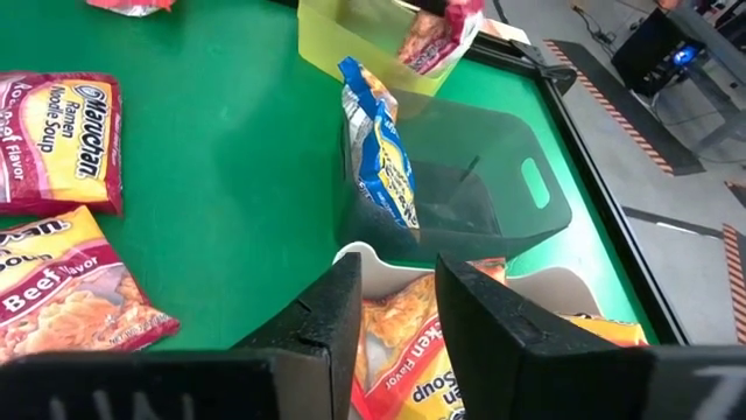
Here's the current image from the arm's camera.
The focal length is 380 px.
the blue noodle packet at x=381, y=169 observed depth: 10.2 in.
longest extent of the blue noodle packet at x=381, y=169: 4.5 in.
